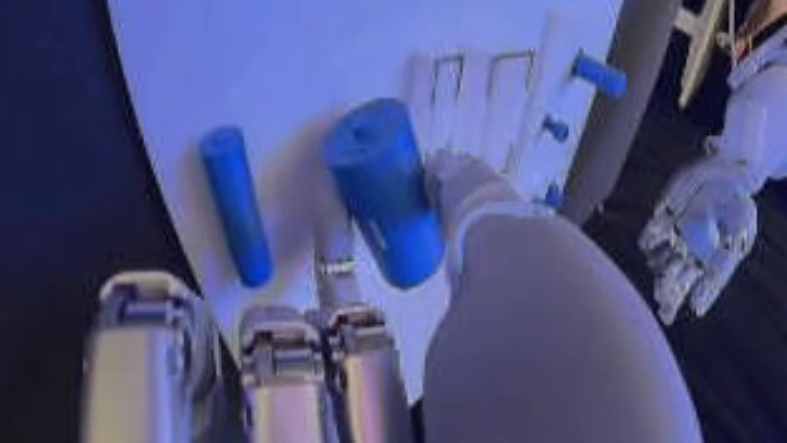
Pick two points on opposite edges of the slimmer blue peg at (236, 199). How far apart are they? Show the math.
Actual span ≈ 4.7 cm
Opposite edges: (217, 130), (261, 285)
Span in pixels = √((261 − 217)² + (285 − 130)²) = 161 px
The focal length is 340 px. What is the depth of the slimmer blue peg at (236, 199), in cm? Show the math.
Distance = focal length × actual span / span in pixels = 340 × 4.7 / 161 = 9.9 cm
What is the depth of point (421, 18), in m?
0.129
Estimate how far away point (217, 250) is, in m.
0.116
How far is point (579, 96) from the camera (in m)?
0.280
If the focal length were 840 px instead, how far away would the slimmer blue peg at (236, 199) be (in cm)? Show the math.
Distance = focal length × actual span / span in pixels = 840 × 4.7 / 161 = 24.5 cm
